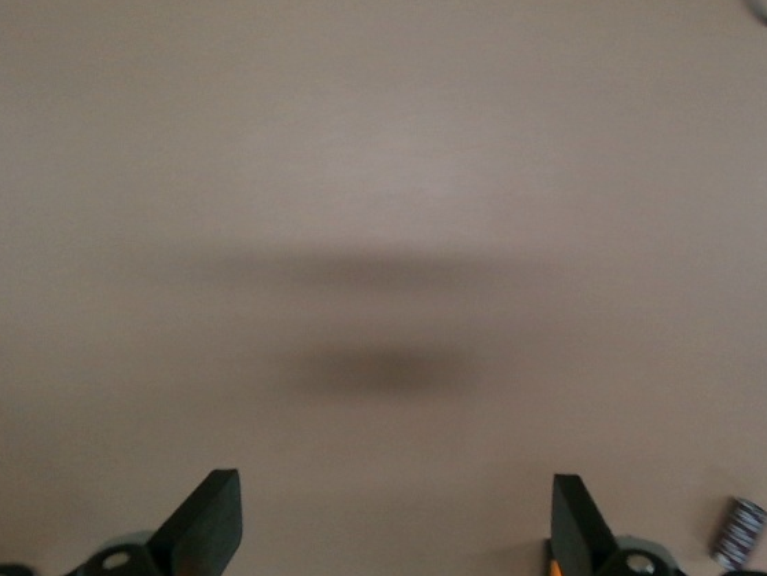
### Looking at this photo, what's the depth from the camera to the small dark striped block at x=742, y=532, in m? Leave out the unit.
0.483

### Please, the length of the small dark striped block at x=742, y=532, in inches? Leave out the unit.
2.5

